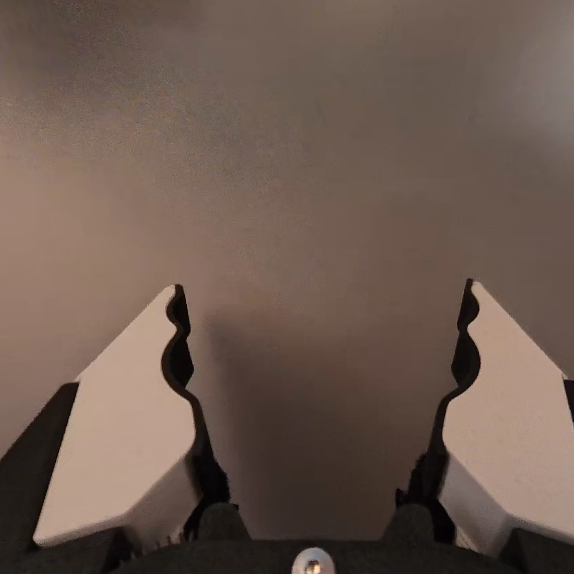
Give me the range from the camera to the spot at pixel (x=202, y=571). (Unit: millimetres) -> ~49 millimetres.
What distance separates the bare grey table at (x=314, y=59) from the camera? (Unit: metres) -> ~0.206 metres.
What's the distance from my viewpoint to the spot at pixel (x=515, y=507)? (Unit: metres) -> ~0.055 metres.
